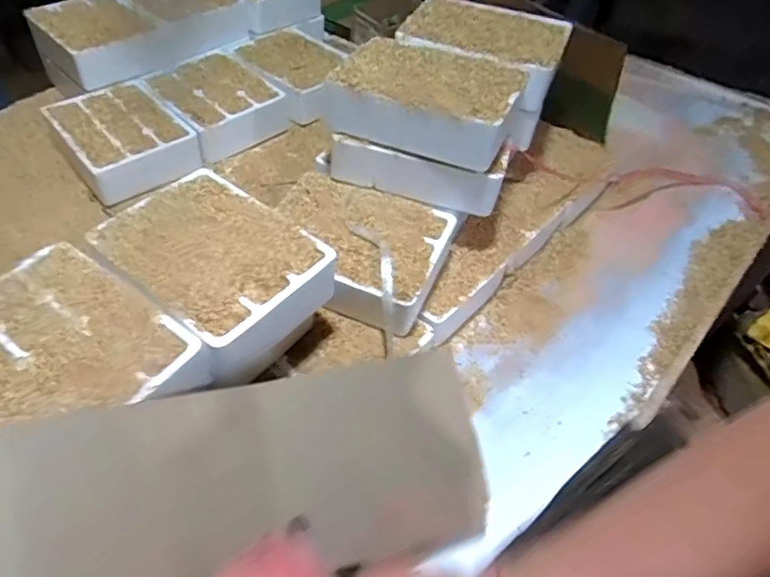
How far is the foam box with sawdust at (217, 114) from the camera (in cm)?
102.9
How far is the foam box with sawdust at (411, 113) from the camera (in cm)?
75.9
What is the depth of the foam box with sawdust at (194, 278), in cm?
64.9
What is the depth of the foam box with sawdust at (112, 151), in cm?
95.2
